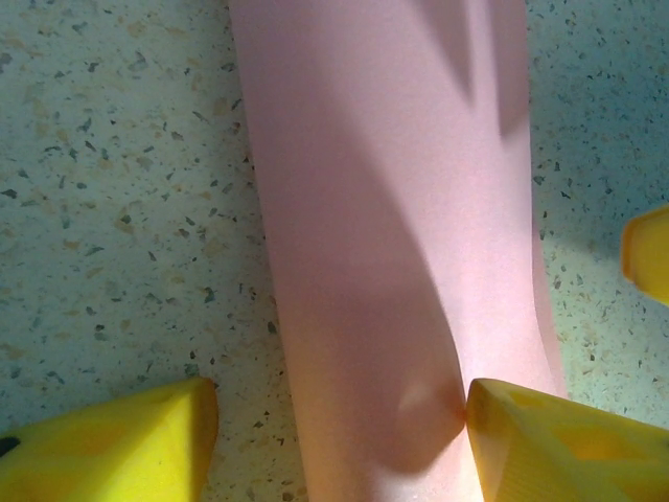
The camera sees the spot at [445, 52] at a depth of eleven centimetres.
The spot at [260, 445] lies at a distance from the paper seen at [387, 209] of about seven centimetres.
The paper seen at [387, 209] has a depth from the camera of ten centimetres.
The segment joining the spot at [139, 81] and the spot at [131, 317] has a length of six centimetres.
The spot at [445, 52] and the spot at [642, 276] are eight centimetres apart.
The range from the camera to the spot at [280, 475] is ten centimetres.
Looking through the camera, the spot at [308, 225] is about ten centimetres away.
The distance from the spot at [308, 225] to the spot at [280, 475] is six centimetres.
